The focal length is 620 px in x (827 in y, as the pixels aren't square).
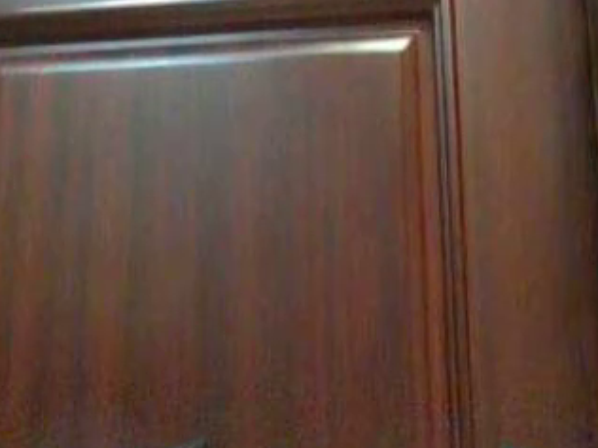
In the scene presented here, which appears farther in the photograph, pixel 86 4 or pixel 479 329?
pixel 86 4

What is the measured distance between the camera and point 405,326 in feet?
1.611

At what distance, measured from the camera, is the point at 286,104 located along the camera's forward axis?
53.1 cm

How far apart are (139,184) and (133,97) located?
60 millimetres

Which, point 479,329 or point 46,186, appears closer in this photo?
point 479,329

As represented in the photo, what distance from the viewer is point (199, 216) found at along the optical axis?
0.521 metres

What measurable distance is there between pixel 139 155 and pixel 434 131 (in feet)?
0.829

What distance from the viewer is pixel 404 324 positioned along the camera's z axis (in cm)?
49.2

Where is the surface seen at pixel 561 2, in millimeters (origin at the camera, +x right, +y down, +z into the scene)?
(226, -143, 521)

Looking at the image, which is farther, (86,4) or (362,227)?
(86,4)

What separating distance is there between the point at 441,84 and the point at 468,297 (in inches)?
5.46

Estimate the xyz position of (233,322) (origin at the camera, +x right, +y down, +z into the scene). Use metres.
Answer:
(-0.053, 0.061, 0.505)

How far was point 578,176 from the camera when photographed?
495 mm

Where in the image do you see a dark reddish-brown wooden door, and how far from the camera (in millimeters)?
(203, 252), 516 millimeters

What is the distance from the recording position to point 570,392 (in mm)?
466

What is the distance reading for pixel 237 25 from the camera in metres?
0.546

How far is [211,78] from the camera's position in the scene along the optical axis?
0.541m

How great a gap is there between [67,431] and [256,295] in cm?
17.5
